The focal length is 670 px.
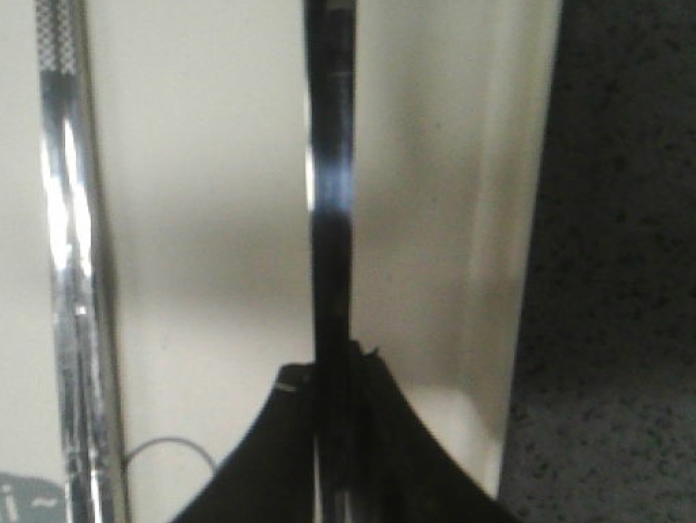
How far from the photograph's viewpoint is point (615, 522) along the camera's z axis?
0.17 m

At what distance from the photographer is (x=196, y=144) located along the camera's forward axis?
13.8cm

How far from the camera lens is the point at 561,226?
14.4 centimetres

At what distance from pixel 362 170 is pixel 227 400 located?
6.2 centimetres

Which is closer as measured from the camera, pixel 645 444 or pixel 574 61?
pixel 574 61

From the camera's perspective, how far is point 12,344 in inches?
5.96

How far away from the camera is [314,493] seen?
0.249 ft

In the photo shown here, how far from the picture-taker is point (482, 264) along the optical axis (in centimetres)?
14.5

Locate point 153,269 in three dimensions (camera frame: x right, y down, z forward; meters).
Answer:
(-0.043, 0.002, 0.146)

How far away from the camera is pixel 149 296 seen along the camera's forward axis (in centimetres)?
14.8

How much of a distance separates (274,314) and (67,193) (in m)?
0.05

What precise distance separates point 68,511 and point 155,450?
0.03 m

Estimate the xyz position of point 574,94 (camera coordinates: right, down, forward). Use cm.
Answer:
(4.6, -3.4, 13.6)

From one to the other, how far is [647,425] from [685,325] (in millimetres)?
25

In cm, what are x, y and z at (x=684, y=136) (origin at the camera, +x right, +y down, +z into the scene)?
(6.8, -2.5, 13.9)

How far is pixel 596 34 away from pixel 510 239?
0.04 m

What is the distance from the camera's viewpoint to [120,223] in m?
0.14

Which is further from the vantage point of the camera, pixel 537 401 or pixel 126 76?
pixel 537 401

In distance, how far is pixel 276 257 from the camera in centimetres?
14.5

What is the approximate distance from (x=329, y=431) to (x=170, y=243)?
0.210ft

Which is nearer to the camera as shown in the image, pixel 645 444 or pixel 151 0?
pixel 151 0
